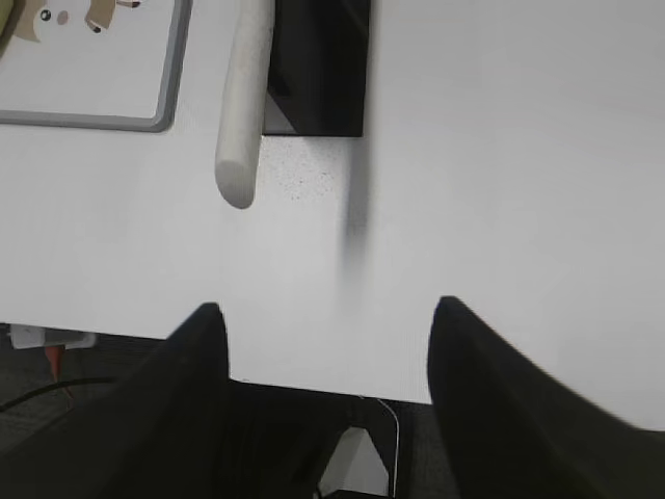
<question>distance camera the spot at (x=414, y=103)
In millimetres, please.</question>
<answer>380 mm</answer>
<question>From where this photo was taken, how far away is the spot at (x=336, y=383), in millimetres?</question>
<answer>362 mm</answer>
<question>Looking at this photo, what's the depth of the spot at (x=536, y=472), in millimetres?</question>
<answer>65 mm</answer>
<question>Give the 3D distance separating the spot at (x=536, y=472) and the spot at (x=152, y=169). In millimetres, please.</question>
<answer>394 mm</answer>
